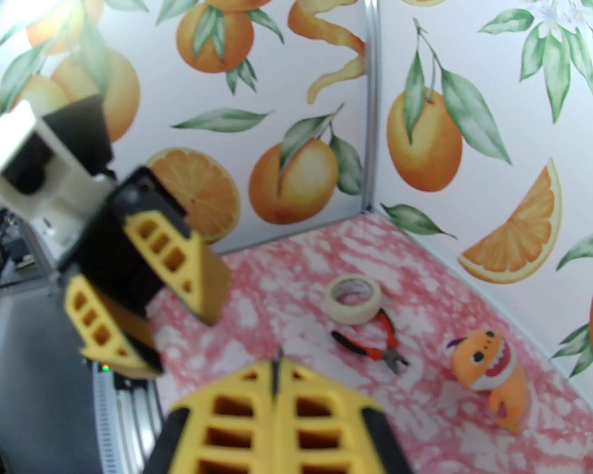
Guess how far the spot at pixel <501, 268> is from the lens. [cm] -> roughly 54.4 centimeters
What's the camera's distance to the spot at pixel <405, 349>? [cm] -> roughly 50.4 centimeters
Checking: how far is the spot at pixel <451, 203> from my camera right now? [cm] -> roughly 66.8 centimeters
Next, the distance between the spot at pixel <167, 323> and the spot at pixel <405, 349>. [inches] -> roughly 18.8 inches
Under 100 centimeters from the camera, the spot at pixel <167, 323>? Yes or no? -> yes
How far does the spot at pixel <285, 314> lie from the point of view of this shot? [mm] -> roughly 610 millimeters
